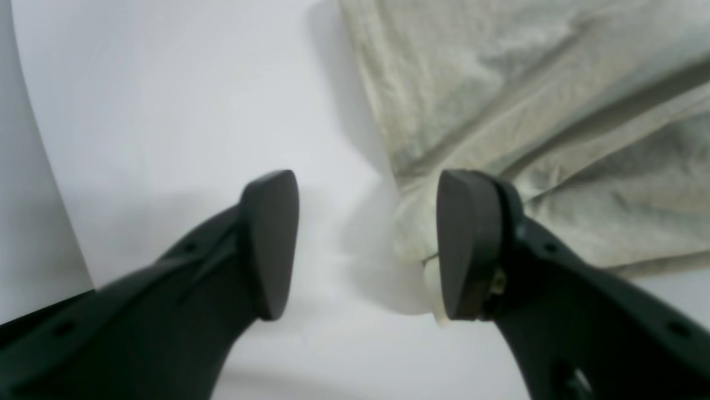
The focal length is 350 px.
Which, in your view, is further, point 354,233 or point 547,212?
point 354,233

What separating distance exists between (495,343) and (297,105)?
16.9cm

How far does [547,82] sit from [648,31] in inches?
1.62

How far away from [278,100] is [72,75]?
19.3cm

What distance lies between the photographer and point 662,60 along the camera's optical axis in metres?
0.133

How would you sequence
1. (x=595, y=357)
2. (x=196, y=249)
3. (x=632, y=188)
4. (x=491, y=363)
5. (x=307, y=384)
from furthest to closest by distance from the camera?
(x=307, y=384) → (x=491, y=363) → (x=632, y=188) → (x=196, y=249) → (x=595, y=357)

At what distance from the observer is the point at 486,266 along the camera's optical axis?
0.078 meters

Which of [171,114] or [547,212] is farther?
[171,114]

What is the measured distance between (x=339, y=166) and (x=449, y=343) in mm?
115

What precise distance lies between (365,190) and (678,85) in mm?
143

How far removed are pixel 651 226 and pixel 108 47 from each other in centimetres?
35.0

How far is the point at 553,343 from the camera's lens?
7.1cm

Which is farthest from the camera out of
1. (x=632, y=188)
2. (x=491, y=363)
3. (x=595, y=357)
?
(x=491, y=363)

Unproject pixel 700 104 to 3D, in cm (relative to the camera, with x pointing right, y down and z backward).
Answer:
(13.7, -3.8, -12.9)

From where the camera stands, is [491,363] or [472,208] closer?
[472,208]

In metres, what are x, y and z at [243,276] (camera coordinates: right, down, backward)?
(-0.028, 0.019, -0.088)

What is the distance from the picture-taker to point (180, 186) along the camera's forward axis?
25.6 centimetres

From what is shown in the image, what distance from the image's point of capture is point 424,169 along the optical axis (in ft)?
0.577

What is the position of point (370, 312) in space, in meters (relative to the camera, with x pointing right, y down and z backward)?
(0.010, 0.067, -0.205)

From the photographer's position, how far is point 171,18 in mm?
234

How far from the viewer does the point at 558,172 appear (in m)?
0.143

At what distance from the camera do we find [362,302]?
0.206 metres

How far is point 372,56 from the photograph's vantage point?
0.578ft
